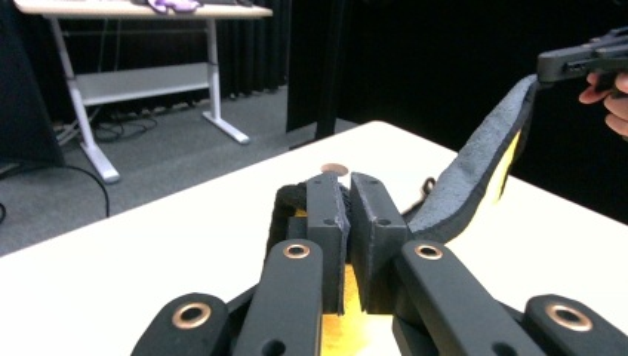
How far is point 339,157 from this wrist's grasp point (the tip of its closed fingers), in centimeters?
46.3

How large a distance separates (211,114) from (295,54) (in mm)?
971

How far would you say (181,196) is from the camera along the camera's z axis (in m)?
0.43

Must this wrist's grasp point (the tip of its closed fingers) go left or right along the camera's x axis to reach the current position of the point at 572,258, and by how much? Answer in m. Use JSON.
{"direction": "right", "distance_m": 0.326}

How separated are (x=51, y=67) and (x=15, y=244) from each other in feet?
3.43

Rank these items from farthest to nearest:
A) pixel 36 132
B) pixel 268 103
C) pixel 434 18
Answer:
pixel 268 103
pixel 36 132
pixel 434 18

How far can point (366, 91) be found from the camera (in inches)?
56.83

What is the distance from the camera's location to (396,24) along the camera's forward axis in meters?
1.21

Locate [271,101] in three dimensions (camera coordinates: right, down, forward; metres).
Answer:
(-0.354, -0.658, 2.789)

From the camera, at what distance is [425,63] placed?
1.11 m

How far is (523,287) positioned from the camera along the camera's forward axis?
36.3 centimetres

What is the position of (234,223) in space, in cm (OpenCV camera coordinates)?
(-9.7, 5.7, 40.0)

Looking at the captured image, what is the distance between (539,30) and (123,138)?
209.7 cm

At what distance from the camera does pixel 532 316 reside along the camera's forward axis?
5.3cm

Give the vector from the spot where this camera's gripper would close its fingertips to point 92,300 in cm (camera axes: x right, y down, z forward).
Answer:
(-21.3, 10.6, 17.9)

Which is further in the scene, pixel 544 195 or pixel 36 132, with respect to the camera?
pixel 36 132

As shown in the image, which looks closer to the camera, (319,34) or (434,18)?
(434,18)

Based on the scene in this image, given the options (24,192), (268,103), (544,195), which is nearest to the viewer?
(544,195)

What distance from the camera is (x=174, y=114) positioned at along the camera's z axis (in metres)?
2.35

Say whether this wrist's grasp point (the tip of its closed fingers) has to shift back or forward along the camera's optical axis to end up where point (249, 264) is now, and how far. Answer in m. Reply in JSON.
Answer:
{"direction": "forward", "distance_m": 0.235}

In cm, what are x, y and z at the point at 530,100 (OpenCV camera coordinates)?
(20.3, -7.2, 29.5)

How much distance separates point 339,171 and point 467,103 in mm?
666

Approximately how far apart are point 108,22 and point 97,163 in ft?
2.92

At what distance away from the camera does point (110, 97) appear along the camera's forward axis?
1.92m

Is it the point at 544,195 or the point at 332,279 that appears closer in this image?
the point at 332,279

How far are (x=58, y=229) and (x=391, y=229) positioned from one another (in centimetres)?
160.5

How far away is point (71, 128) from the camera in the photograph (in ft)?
6.17
